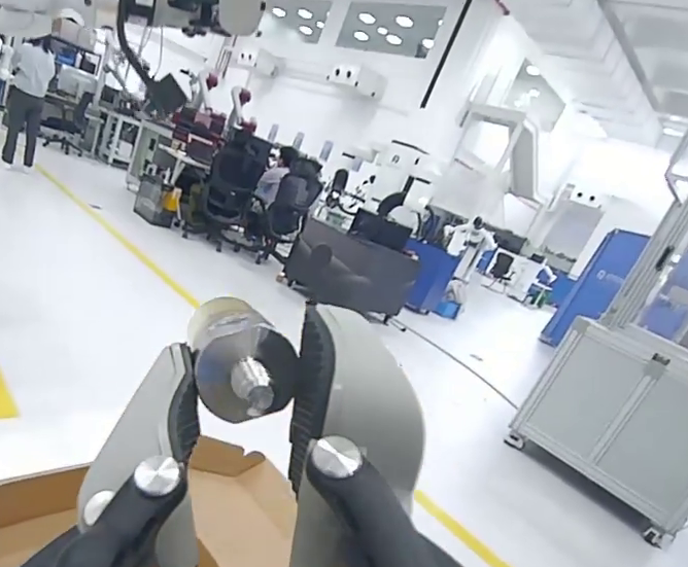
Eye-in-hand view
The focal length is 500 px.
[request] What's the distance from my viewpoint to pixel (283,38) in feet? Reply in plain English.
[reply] About 22 ft.
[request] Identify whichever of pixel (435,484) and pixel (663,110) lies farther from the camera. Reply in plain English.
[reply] That would be pixel (663,110).
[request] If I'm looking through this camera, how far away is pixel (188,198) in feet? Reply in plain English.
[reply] Looks like 14 ft.
